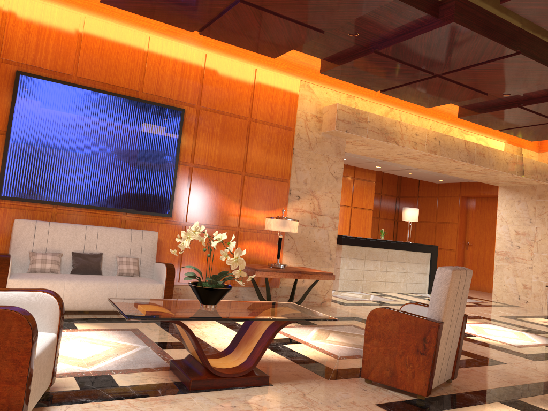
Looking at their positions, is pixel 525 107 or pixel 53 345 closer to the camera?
pixel 53 345

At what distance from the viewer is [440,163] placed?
9262mm

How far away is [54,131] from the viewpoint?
550 cm

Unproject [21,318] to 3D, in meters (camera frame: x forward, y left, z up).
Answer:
(2.24, 1.19, -0.62)

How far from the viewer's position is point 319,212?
757 centimetres

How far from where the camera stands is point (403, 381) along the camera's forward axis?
11.3 feet

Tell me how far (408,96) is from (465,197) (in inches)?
322

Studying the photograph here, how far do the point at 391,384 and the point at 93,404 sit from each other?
2071 millimetres

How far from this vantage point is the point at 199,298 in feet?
11.3

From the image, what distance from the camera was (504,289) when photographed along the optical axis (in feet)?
36.3

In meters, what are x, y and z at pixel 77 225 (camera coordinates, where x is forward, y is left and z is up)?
(5.43, 2.25, -0.45)

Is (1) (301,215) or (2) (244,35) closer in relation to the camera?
(2) (244,35)

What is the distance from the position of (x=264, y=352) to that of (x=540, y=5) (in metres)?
3.73

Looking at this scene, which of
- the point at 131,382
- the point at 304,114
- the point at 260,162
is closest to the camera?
the point at 131,382

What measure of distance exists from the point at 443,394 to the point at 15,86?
5.25 metres

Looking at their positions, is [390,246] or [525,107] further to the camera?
[390,246]

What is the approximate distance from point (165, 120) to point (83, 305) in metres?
2.50

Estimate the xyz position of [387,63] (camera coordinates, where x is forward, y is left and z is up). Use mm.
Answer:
(5839, -1394, 1516)

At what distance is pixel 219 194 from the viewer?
6.61 m

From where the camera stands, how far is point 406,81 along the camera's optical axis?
6396mm

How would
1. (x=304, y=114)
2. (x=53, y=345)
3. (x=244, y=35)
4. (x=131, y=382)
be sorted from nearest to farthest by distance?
1. (x=53, y=345)
2. (x=131, y=382)
3. (x=244, y=35)
4. (x=304, y=114)

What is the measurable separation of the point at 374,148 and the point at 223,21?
4.21 metres

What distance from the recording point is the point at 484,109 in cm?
752
